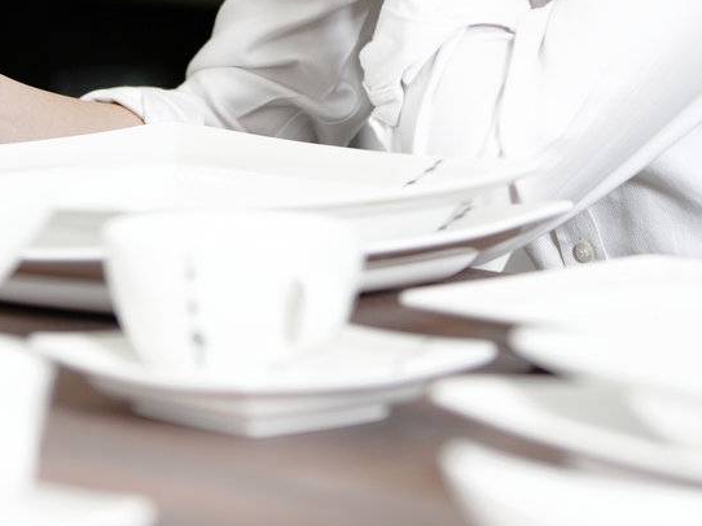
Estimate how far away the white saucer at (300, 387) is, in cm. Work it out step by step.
Edge pixels: (57, 370), (494, 355)
Actual span ≈ 16.4 cm
Span in pixels = √((494 - 57)² + (370 - 355)²) = 437 px
Focal length ≈ 5040 px
Distance from the camera = focal length × actual span / span in pixels = 5040 × 16.4 / 437 = 189.1 cm
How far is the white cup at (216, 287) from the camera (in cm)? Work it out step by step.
Edge pixels: (109, 291), (357, 291)
Actual span ≈ 9.3 cm
Span in pixels = 357 - 109 = 248 px
Distance from the camera = focal length × actual span / span in pixels = 5040 × 9.3 / 248 = 189.0 cm
